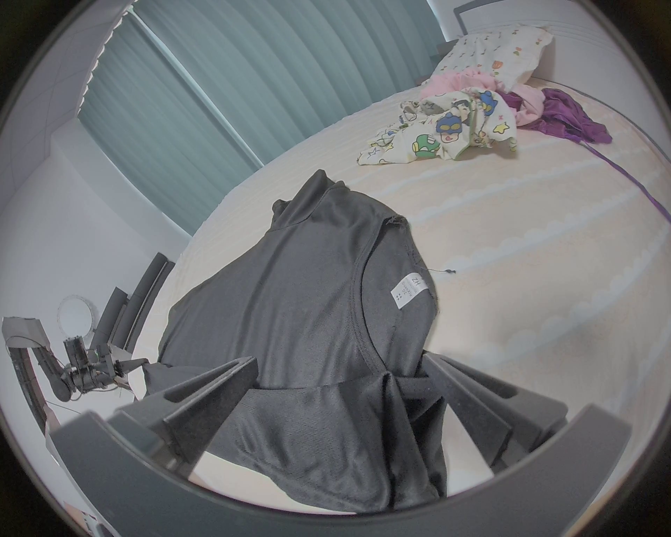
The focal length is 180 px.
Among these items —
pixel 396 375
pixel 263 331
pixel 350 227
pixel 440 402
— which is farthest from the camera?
pixel 350 227

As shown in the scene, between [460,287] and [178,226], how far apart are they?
287.3 centimetres

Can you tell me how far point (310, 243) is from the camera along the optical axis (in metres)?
0.255

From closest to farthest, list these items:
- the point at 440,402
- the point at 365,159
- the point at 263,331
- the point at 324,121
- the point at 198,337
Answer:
the point at 440,402, the point at 263,331, the point at 198,337, the point at 365,159, the point at 324,121

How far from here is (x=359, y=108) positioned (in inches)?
43.18

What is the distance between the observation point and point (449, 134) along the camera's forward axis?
0.201m

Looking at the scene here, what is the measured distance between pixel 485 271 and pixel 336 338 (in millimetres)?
141

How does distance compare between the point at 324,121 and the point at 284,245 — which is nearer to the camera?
the point at 284,245

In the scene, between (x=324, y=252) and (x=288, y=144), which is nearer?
(x=324, y=252)

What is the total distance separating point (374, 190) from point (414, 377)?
249mm

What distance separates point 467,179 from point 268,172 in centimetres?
93.7

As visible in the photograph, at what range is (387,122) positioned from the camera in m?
0.463

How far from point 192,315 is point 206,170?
1791 millimetres

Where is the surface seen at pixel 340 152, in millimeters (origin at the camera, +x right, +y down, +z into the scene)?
(16, -331, 464)

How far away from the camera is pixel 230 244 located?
0.455m

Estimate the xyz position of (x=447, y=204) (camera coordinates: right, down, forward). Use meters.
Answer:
(0.128, -0.072, 0.179)

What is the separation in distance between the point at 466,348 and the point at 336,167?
424mm

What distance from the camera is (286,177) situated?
0.573m

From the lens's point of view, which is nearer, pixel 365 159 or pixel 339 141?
pixel 365 159

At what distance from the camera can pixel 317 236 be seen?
0.847 ft

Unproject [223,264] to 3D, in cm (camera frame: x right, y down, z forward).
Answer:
(-27.4, -1.0, 40.2)

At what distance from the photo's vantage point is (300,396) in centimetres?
11.9

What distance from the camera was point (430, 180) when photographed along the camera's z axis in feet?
0.704
